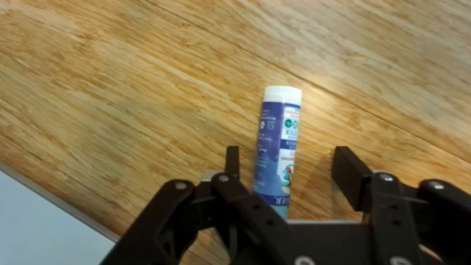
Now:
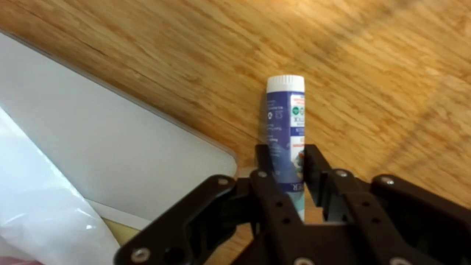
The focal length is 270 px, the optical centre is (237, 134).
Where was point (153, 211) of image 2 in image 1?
out of view
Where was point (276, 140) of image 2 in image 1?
moved
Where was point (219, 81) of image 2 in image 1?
[135, 180]
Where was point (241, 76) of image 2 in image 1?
[154, 175]
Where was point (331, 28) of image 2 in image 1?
[231, 128]
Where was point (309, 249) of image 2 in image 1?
on the gripper
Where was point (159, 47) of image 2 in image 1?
[85, 151]
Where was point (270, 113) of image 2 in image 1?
moved
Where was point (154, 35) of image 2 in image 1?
[82, 141]
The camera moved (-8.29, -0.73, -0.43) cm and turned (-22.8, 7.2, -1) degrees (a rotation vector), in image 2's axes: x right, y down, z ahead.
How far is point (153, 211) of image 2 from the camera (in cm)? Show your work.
Match in image 1: out of view, so can't triangulate
Estimated depth ≈ 20.5 cm
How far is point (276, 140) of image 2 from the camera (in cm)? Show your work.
Match in image 1: it moved, so can't triangulate
Estimated depth ≈ 17.0 cm
